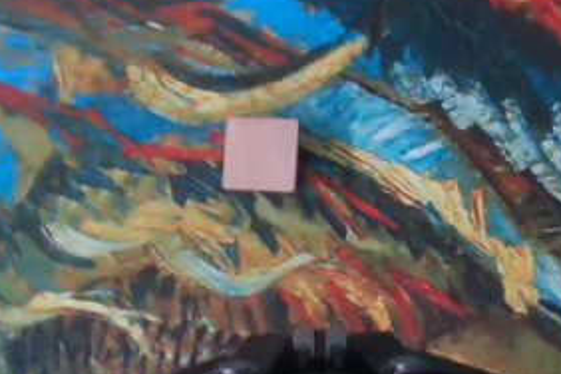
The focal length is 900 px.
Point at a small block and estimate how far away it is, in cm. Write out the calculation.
Position in the image: (261, 138)
Opposite edges: (260, 118), (260, 191)
Apparent span = 191 - 118 = 73 px
Physical span ~ 3.0 cm
Depth = focal length * physical span / apparent span = 900 * 3.0 / 73 = 37.0 cm
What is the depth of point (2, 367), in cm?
38.8
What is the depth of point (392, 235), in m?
0.392
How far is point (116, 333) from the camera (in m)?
0.389
